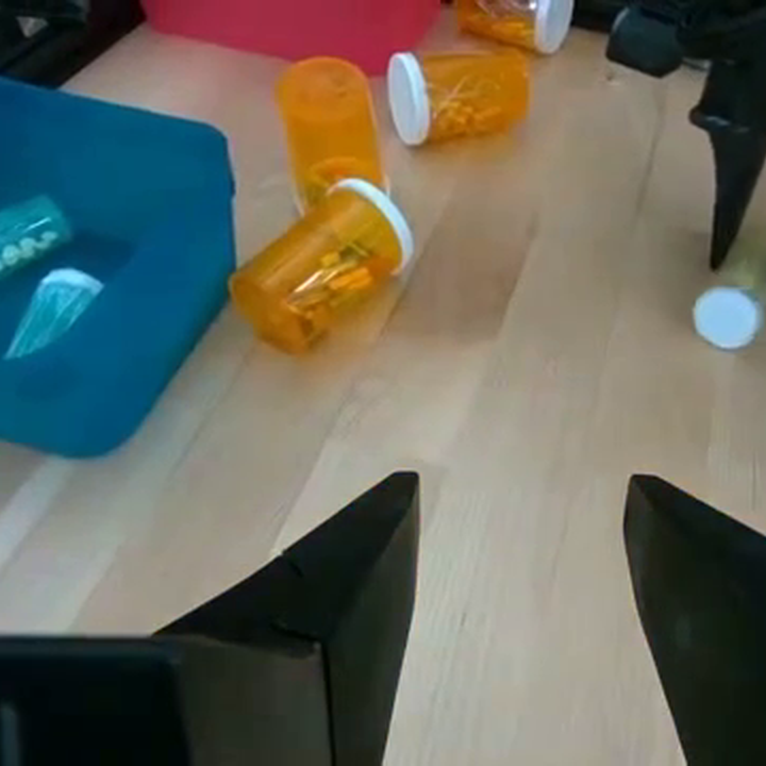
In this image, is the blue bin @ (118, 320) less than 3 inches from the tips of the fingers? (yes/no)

No.

